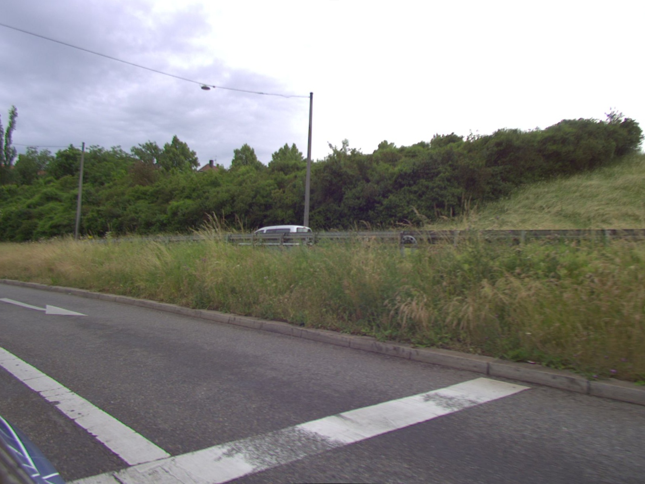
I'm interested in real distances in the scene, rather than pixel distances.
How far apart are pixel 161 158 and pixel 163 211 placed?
32830 millimetres

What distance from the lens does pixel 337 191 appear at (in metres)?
30.2

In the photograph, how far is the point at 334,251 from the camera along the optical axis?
26.6 ft

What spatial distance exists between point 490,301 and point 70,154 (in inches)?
3559

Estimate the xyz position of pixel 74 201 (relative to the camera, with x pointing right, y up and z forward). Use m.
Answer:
(-31.10, 5.03, 51.71)

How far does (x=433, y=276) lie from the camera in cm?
672

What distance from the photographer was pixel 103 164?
240ft

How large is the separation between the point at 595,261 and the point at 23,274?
1939 centimetres

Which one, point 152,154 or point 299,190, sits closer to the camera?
point 299,190

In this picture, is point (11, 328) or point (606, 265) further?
point (11, 328)

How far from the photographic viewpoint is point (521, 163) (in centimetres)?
2844

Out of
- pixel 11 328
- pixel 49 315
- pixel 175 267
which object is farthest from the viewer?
pixel 175 267

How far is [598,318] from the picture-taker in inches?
188

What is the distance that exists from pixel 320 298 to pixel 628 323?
4.54 meters

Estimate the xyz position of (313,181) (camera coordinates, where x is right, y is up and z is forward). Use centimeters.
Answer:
(-81, 518, 3532)

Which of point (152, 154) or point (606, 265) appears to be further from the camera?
point (152, 154)

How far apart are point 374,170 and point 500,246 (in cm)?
2469

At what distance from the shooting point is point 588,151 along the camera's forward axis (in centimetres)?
2696

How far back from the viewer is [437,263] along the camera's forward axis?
25.0ft

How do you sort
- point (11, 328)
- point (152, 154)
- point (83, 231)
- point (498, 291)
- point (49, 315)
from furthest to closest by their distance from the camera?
point (152, 154) → point (83, 231) → point (49, 315) → point (11, 328) → point (498, 291)

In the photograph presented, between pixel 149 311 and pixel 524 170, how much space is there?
27.1 meters

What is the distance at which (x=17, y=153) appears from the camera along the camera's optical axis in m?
74.1

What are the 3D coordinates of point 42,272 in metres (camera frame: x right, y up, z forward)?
(-10.86, -1.14, 16.05)
